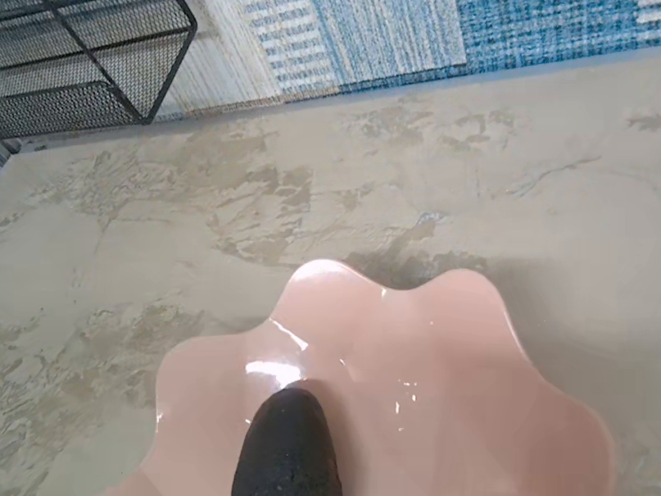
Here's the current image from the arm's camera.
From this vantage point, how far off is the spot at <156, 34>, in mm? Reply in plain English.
The distance from the camera to the spot at <156, 34> is 567 mm.
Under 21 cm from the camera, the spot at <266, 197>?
nope
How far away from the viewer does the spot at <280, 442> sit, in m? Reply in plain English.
The spot at <280, 442> is at a depth of 0.274 m.
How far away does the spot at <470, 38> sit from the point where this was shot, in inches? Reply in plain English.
The camera is separated from the spot at <470, 38> by 19.7 in.
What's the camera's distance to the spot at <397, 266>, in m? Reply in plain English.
The estimated depth of the spot at <397, 266> from the camera is 0.388 m.
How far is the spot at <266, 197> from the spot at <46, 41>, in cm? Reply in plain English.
The spot at <46, 41> lies at a distance from the spot at <266, 197> of about 33.5 cm.
